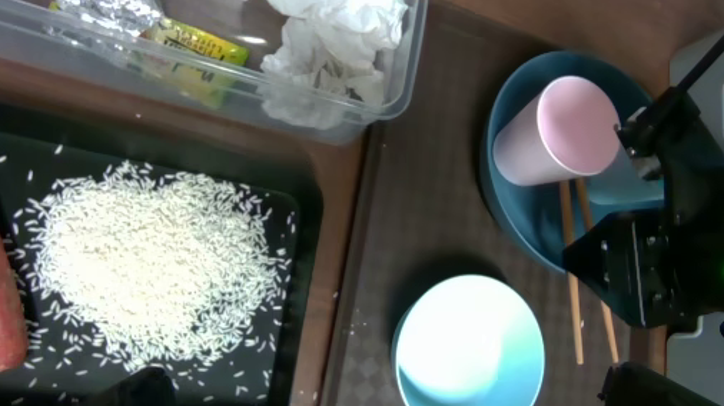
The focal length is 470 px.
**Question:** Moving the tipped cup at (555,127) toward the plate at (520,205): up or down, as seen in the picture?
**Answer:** down

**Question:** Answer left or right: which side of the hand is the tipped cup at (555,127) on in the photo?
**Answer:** right

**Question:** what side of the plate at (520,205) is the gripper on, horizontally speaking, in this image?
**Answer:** left

